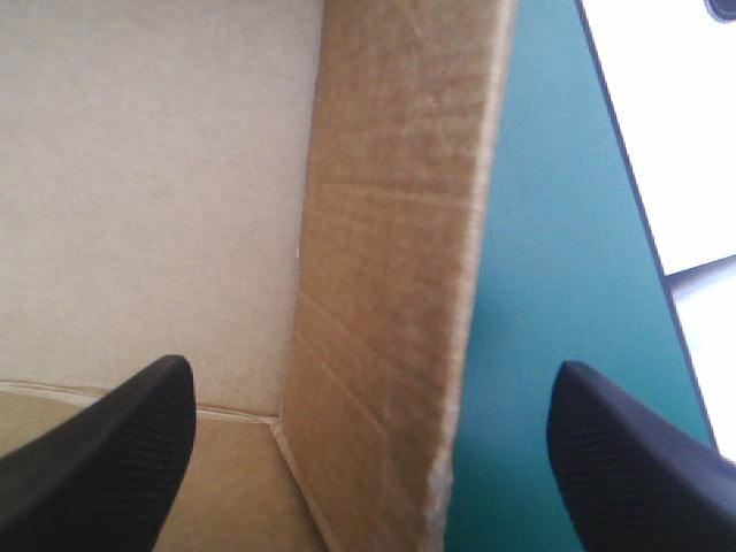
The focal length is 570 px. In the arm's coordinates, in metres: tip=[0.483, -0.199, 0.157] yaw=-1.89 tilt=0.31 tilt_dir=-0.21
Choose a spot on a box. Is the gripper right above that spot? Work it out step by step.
Box: pixel (165, 127)
Where the gripper would land: (377, 328)
Offset right in the picture ≈ -0.075 m
Offset up in the picture ≈ 0.069 m
Picture right, in the arm's axes = (cos(yaw), sin(yaw)) = (cos(-1.89), sin(-1.89)) = (-0.314, -0.949)
Picture up, in the arm's axes = (-sin(yaw), cos(yaw)) = (0.949, -0.314)
Move = offset right · picture right + offset up · picture up = -0.075 · (-0.314, -0.949) + 0.069 · (0.949, -0.314) = (0.089, 0.050) m
Target = tip + move = (0.483, -0.199) + (0.089, 0.050) = (0.572, -0.149) m
Distance to move = √(0.089² + 0.050²) = 0.102 m
Lined up (within 0.02 m)? 0.102 ≥ 0.02, so no
